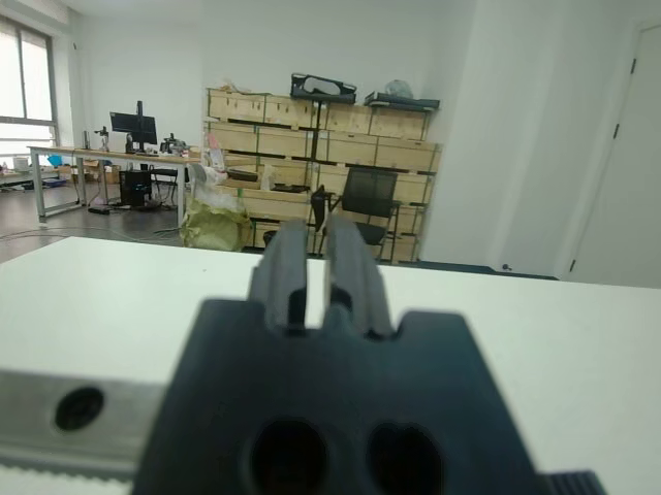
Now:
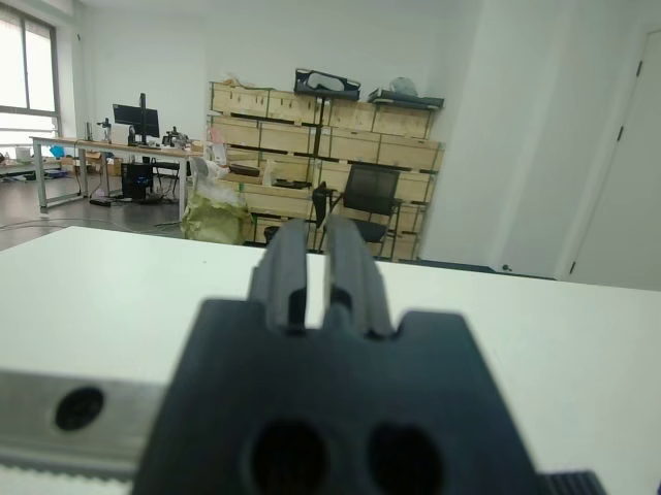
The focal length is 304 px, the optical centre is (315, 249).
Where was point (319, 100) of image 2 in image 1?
[316, 104]
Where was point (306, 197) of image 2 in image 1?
[304, 201]
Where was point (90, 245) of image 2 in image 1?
[89, 256]
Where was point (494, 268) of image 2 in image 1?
[494, 268]
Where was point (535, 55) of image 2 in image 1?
[529, 55]
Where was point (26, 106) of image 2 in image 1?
[23, 116]
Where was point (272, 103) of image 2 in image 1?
[268, 108]
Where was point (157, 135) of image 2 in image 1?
[155, 142]
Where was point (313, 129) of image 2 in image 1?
[310, 133]
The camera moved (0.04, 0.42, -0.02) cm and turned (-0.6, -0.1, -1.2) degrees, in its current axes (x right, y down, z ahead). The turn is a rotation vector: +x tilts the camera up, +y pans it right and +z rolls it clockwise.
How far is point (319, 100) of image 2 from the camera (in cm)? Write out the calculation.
Same point in image 1: (316, 104)
Lens distortion: small
With the camera's turn undone = (316, 104) rotated by (0.6, 0.1, 1.2) degrees = (320, 100)
Parallax in x = 320 - 319 = 1 px, too small to triangulate
Depth ≈ 282.1 cm
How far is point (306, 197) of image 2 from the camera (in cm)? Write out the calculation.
Same point in image 1: (304, 201)
Lens distortion: small
With the camera's turn undone = (304, 201) rotated by (0.6, 0.1, 1.2) degrees = (306, 198)
Parallax in y = 198 - 197 = 1 px, too small to triangulate
Depth ≈ 273.9 cm
